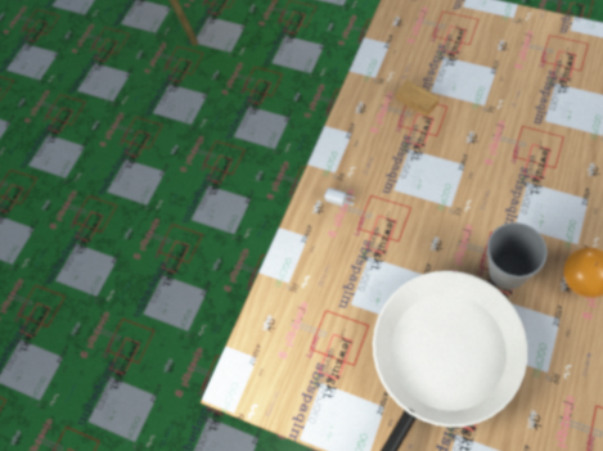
nearer to lens (point column 410, row 95 / the pan at column 444, row 360): the pan at column 444, row 360
distance camera to the cup at column 514, row 255: 42.1 in
straight-line distance the block at column 417, row 98 to point column 396, row 377: 20.6 in
camera range to the block at column 417, row 98: 47.3 in
nearer to lens (point column 396, row 377 / point column 354, row 138): point column 396, row 377
point column 499, row 240 distance from lens: 40.3 in
camera-to-point column 428, row 306 distance: 42.0 in
spatial distance the cup at column 514, row 255 to the pan at column 444, row 360: 8.6 in
